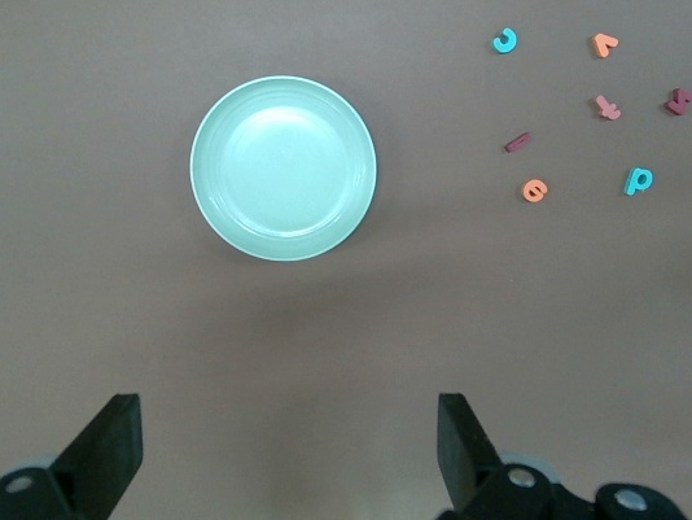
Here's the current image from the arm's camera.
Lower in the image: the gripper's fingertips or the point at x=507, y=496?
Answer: In the image, the point at x=507, y=496 appears lower than the gripper's fingertips.
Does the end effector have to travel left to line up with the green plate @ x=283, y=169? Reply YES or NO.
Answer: YES.
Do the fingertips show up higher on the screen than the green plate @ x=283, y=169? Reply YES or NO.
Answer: NO.
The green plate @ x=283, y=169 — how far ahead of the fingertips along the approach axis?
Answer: Around 39.6 centimetres forward.
